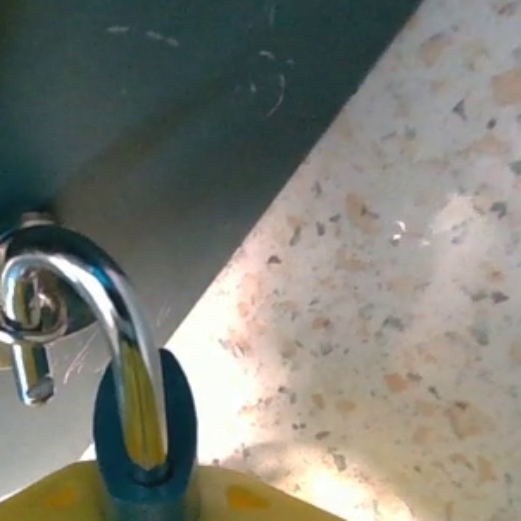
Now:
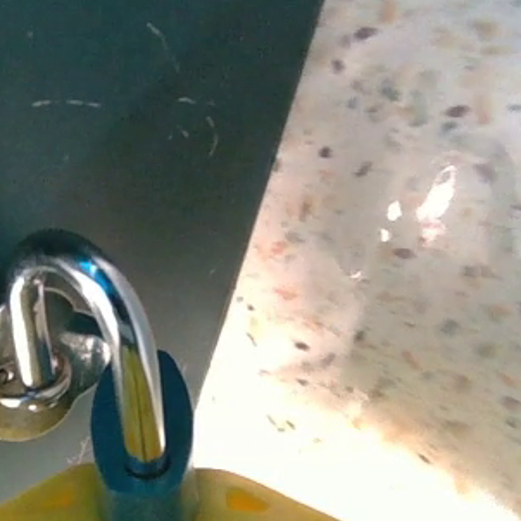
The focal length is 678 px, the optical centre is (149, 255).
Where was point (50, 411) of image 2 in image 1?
moved
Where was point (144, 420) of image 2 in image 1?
moved
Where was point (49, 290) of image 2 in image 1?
moved
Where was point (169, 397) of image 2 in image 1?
on the gripper
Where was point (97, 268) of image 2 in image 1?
moved
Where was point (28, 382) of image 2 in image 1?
moved
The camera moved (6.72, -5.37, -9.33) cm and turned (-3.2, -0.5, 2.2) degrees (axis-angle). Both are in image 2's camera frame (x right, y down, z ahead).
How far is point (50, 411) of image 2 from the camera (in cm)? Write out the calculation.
Match in image 1: it moved, so can't triangulate
Depth ≈ 9.0 cm
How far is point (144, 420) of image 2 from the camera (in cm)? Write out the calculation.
Match in image 1: it moved, so can't triangulate
Depth ≈ 7.2 cm
